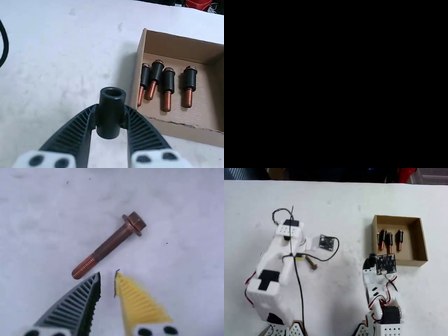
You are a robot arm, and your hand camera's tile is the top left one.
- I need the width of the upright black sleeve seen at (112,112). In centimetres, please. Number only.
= 2.3
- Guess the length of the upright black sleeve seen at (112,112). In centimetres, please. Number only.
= 4.3
